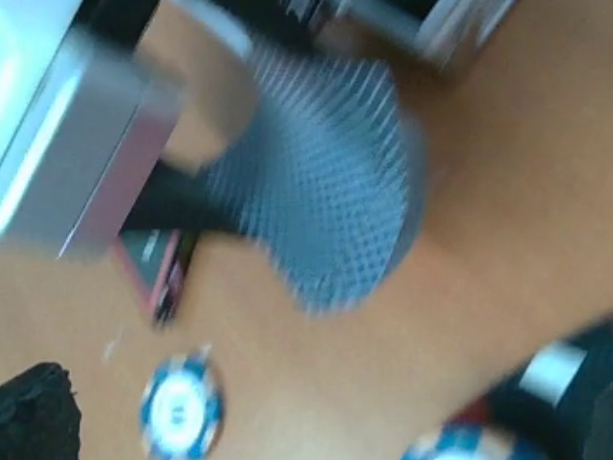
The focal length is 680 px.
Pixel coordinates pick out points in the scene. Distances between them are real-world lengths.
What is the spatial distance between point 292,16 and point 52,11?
8.7 centimetres

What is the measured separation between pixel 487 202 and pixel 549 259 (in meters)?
0.03

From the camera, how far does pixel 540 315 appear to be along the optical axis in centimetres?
19.8

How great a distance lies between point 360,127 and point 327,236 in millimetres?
31

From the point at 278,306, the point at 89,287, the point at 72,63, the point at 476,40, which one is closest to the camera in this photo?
the point at 72,63

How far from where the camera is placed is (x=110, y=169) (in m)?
0.13

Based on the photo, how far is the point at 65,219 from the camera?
0.13 m

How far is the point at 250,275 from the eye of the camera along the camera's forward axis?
0.855 ft

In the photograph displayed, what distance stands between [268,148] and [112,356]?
12.9 cm

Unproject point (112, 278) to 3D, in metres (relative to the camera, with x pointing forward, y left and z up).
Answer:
(0.305, 0.085, -0.021)

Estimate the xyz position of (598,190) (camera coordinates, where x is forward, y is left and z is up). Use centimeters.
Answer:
(19.4, -8.5, 1.2)

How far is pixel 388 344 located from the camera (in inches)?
8.83

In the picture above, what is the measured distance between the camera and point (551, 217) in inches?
7.89

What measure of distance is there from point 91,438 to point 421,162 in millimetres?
197

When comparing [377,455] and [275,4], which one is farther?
[377,455]

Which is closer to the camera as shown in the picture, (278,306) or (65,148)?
(65,148)

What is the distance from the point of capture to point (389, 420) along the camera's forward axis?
220 millimetres

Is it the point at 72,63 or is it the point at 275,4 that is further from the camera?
the point at 275,4

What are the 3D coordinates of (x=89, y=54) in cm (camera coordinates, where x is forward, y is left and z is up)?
(12.2, 3.9, 3.2)

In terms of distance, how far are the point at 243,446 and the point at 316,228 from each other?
10.0 cm

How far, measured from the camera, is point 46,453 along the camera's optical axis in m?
0.09

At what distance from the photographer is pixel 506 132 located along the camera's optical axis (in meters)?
0.21

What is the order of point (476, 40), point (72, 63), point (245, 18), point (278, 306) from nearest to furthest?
point (72, 63)
point (245, 18)
point (476, 40)
point (278, 306)
